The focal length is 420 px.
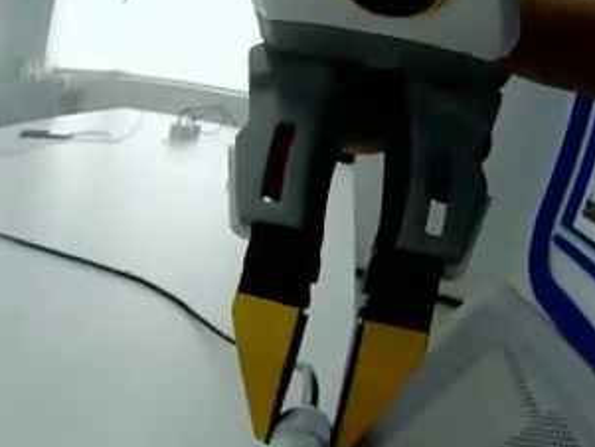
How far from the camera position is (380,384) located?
4.83 inches

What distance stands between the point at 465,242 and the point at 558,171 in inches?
87.22

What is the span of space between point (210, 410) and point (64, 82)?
115.16 inches

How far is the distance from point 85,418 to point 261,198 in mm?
234

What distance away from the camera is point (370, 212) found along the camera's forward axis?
2.524 meters

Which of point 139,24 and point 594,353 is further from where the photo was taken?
point 139,24

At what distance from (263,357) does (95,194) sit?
68.0 centimetres

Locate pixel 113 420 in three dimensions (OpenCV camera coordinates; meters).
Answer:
(-0.134, 0.139, 0.258)

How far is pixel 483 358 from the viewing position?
27.8cm

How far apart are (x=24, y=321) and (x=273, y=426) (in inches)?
12.75

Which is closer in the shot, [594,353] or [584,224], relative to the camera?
[594,353]

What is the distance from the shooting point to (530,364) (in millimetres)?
238

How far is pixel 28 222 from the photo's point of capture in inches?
20.90

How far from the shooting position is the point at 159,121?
1.759 m

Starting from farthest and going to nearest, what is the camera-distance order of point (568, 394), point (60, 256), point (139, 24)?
point (139, 24) > point (60, 256) > point (568, 394)

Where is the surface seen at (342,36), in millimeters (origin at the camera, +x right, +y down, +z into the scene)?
(14, -57, 118)

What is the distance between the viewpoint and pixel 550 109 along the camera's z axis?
2.000m

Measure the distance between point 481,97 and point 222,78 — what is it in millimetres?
2503

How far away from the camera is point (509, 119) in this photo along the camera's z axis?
82.41 inches

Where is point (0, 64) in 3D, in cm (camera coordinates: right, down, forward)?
(-223.4, -139.8, 252.5)

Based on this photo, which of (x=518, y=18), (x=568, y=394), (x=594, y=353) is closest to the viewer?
(x=518, y=18)

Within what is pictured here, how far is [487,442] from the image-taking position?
0.760ft

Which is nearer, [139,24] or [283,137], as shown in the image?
[283,137]
